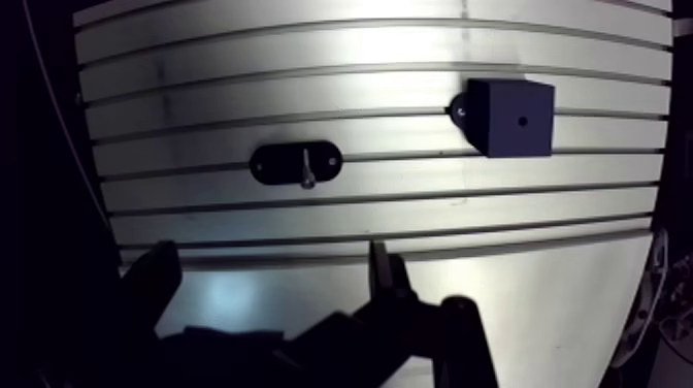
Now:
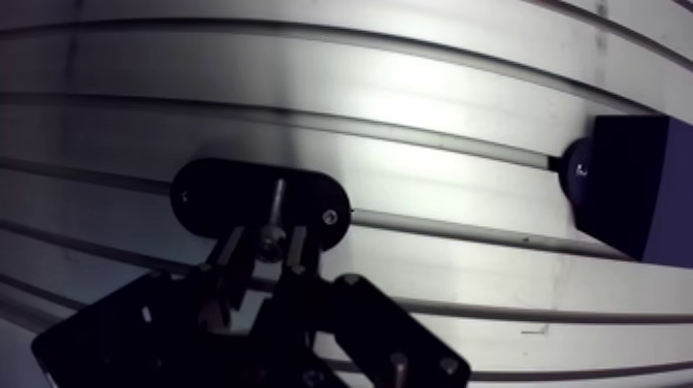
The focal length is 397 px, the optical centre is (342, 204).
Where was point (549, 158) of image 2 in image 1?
[444, 108]
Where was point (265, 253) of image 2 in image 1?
[307, 185]
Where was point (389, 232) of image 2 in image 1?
[364, 162]
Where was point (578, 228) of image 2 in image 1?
[468, 142]
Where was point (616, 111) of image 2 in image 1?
[481, 73]
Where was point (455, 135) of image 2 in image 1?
[388, 108]
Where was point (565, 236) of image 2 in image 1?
[463, 147]
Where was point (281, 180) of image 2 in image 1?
[305, 149]
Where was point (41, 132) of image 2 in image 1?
[157, 152]
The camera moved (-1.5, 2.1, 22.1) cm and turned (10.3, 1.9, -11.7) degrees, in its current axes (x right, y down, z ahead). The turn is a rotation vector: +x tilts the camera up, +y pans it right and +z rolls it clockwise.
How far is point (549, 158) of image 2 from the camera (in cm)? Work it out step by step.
In image 1: (444, 108)
Lens distortion: too large to triangulate
Depth ≈ 22.1 cm
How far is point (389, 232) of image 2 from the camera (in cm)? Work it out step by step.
In image 1: (364, 162)
Lens distortion: small
Without the rotation = (364, 162) rotated by (-10.3, -1.9, 11.7) degrees = (352, 237)
Disparity in x = 352 − 389 = -37 px
Pixels from centre = 352 − 342 = 10 px
Depth = (focal length × move right − pixels from centre × move ahead) / disparity = (397 × (-1.5) − 10 × 22.1) / (-37) = (-595.5 − 221) / (-37) = -816.5 / (-37) = 22.1 cm
